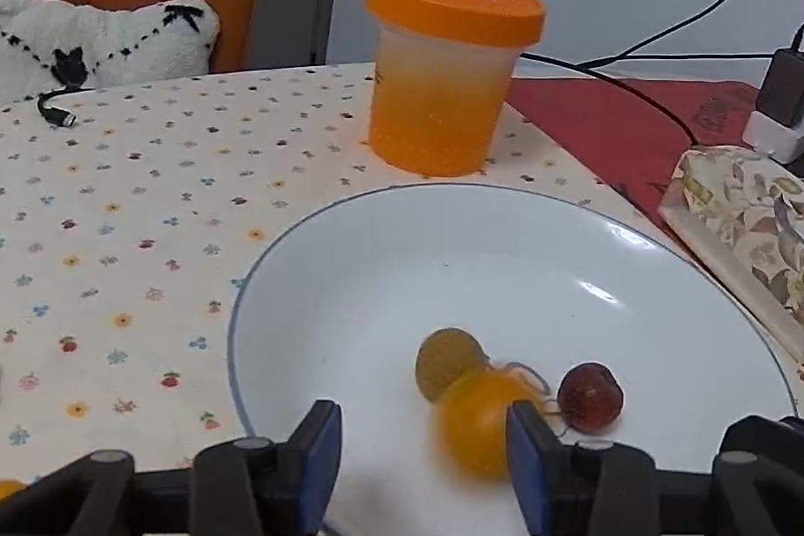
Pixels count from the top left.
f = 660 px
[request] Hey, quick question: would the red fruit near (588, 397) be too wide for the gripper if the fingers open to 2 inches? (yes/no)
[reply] no
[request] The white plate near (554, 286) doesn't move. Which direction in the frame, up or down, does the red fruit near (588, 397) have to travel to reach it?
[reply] up
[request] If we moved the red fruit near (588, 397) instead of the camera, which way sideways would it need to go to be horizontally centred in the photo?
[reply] left
